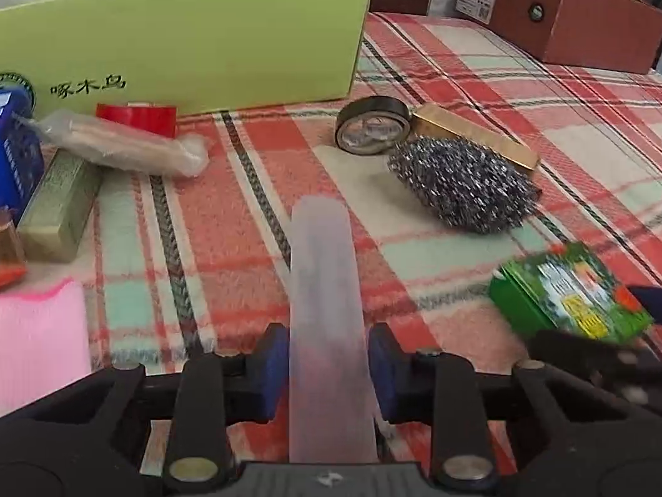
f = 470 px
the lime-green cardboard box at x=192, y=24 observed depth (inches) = 9.4
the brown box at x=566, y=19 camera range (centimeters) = 43.4
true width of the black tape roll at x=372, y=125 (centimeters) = 4.3
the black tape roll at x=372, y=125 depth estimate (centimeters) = 26.6
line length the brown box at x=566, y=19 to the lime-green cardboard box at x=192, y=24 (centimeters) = 40.9
